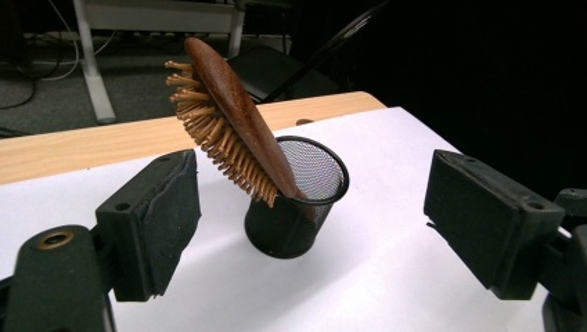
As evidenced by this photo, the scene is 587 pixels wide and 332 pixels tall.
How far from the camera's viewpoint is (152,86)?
1557 millimetres

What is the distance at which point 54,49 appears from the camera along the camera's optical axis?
1.547 meters

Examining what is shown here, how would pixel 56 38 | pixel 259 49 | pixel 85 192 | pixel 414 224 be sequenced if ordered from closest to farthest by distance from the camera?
pixel 85 192 < pixel 414 224 < pixel 259 49 < pixel 56 38

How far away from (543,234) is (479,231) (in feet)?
0.046

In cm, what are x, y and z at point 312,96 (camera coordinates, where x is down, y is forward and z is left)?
(-23.4, 101.5, -6.8)

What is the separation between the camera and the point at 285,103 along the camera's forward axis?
591 mm

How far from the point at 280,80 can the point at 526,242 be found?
1.016m

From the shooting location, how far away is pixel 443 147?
59.3 centimetres

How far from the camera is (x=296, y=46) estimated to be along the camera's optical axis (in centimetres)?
152.3

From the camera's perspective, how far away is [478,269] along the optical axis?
0.267 feet

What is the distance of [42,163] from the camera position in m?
0.338

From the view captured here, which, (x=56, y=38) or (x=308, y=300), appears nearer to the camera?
(x=308, y=300)

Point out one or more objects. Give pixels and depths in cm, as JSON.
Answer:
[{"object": "cup", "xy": [295, 208], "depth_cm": 26.1}, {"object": "brush", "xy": [233, 118], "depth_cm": 15.2}]

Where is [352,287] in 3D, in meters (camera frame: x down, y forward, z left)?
(0.129, 0.315, -0.064)

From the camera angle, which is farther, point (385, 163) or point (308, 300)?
point (385, 163)

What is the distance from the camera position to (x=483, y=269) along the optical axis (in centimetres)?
8.0

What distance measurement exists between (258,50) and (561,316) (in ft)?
4.058

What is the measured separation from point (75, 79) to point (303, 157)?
157.8cm
